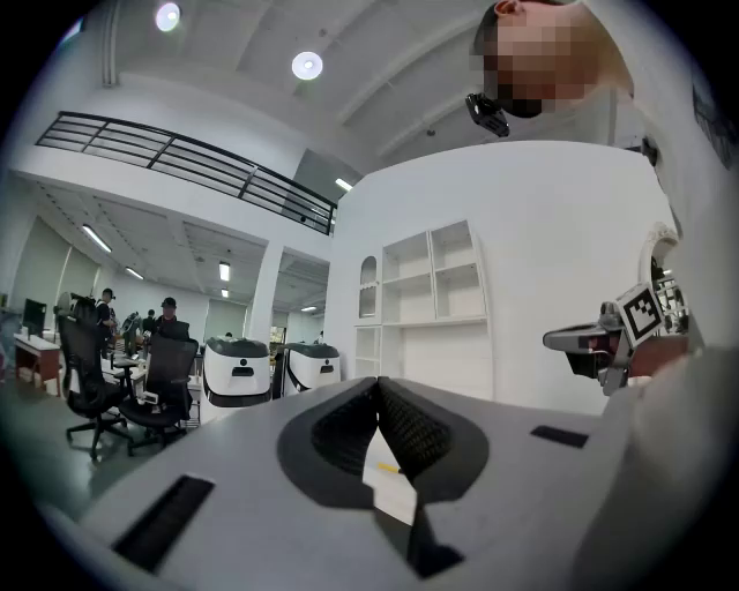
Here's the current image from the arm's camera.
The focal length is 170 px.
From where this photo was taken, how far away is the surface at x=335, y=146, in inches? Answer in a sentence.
From the lens, the surface at x=335, y=146 is about 120.2 inches away.
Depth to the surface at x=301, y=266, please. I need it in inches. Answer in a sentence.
Along the camera's viewing axis, the surface at x=301, y=266 is 122.2 inches out.
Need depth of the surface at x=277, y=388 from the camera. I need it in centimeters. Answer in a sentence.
The surface at x=277, y=388 sits 154.6 centimeters from the camera.
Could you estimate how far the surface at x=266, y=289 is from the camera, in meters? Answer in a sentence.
The estimated depth of the surface at x=266, y=289 from the camera is 1.960 meters.
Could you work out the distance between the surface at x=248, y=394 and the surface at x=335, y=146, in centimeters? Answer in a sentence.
The surface at x=248, y=394 and the surface at x=335, y=146 are 443.2 centimeters apart.
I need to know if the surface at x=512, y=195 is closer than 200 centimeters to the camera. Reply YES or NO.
YES
